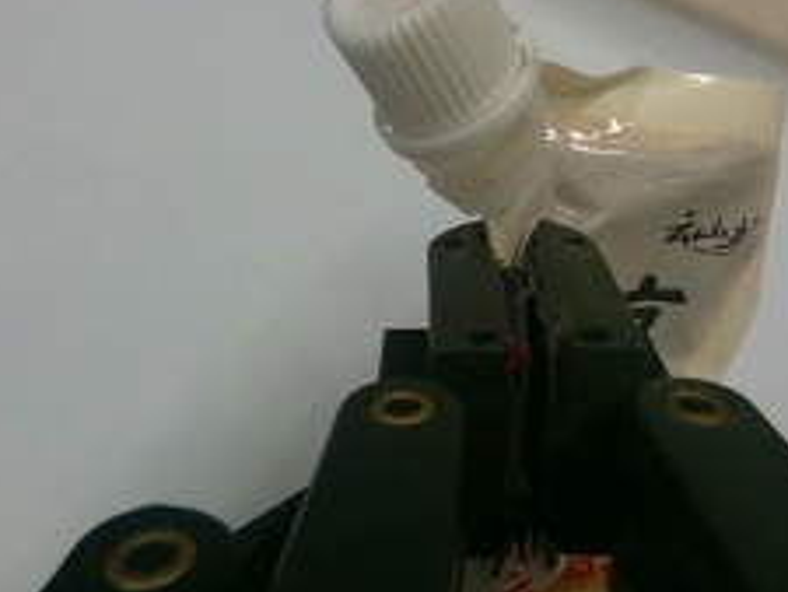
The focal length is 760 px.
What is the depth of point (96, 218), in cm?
25.3
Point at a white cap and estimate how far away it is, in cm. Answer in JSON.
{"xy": [443, 57], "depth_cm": 8.9}
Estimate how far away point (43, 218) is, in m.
0.253
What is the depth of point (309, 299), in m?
0.236
